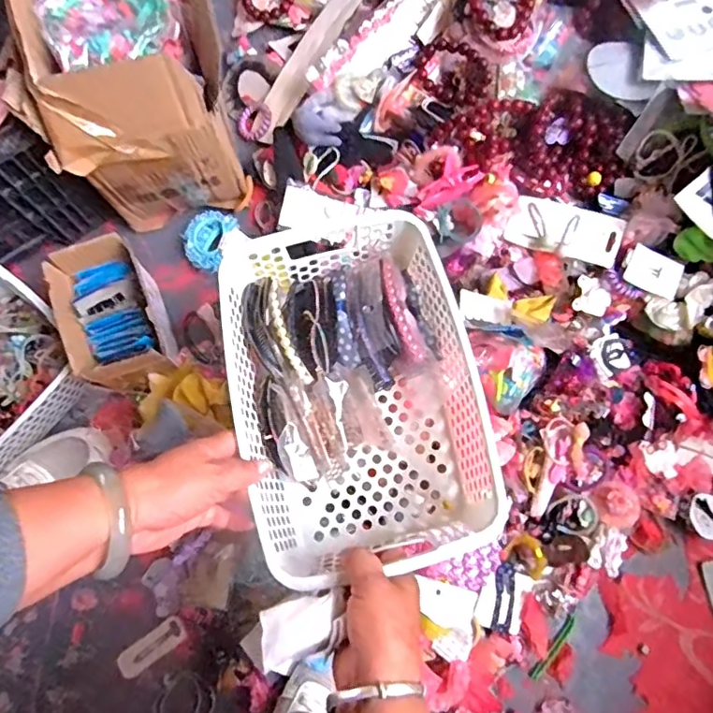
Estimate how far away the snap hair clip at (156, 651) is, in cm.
60.0
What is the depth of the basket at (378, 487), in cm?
50.3
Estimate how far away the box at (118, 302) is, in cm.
61.1
